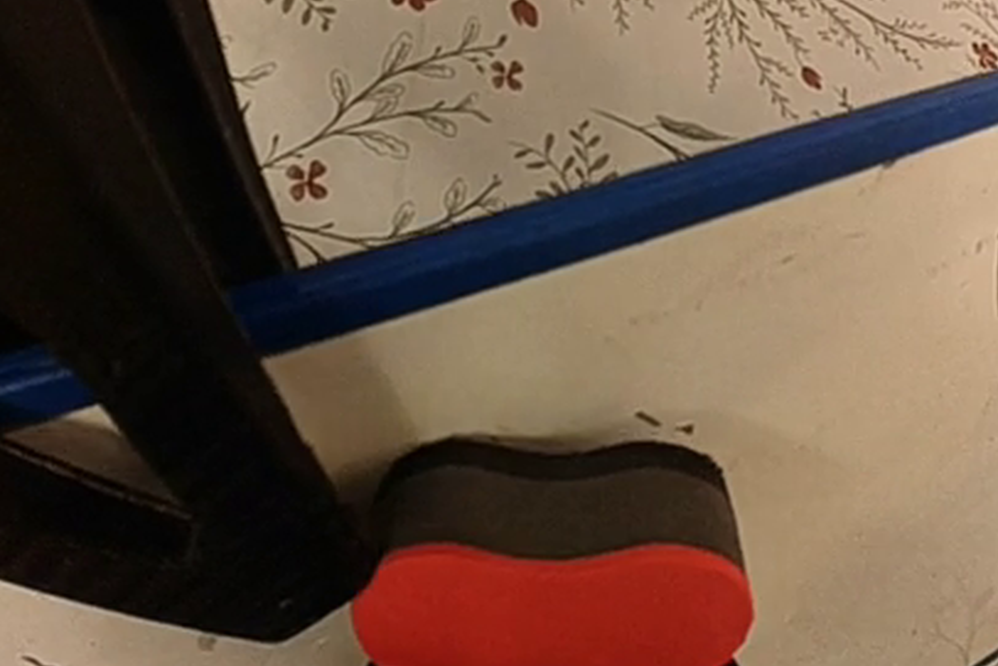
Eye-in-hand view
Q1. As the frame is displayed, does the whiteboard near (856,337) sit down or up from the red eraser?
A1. up

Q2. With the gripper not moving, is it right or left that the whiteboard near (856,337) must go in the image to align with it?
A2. left

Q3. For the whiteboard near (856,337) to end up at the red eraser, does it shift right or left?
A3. left

